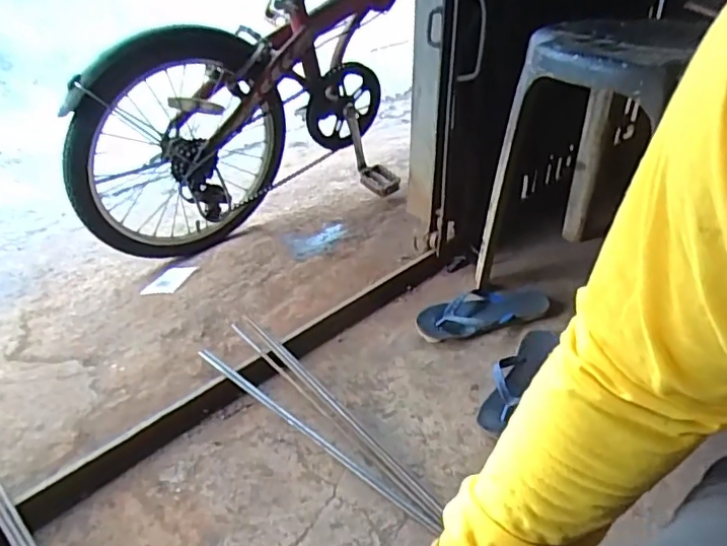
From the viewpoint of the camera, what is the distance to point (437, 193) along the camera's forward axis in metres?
1.048

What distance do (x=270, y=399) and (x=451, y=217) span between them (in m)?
0.540

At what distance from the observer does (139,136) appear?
3.582ft

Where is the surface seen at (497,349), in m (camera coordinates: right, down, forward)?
(0.211, 0.120, 0.906)

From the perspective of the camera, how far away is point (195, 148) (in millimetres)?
1130

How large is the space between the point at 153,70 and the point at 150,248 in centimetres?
36.8

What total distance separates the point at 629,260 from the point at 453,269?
805 mm

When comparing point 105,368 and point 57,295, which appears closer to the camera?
point 105,368

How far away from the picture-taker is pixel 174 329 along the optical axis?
0.988 meters

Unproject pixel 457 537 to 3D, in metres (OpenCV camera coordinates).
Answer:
(0.064, 0.180, 0.392)

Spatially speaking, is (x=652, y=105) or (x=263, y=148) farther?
(x=263, y=148)

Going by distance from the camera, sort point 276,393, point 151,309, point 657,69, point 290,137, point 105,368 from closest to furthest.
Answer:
1. point 657,69
2. point 276,393
3. point 105,368
4. point 151,309
5. point 290,137

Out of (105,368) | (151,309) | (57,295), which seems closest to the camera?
(105,368)

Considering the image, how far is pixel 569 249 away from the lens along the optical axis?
1.158 m

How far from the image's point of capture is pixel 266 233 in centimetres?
133.5

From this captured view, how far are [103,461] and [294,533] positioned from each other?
25.8 centimetres

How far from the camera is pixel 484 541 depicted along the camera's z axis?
1.253 ft

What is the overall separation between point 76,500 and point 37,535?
5.1 cm

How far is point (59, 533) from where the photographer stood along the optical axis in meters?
0.648

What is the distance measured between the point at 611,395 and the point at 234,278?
89.4 centimetres

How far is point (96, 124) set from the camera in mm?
1011

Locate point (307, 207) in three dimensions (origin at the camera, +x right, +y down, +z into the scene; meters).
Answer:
(-0.141, -0.165, 1.459)
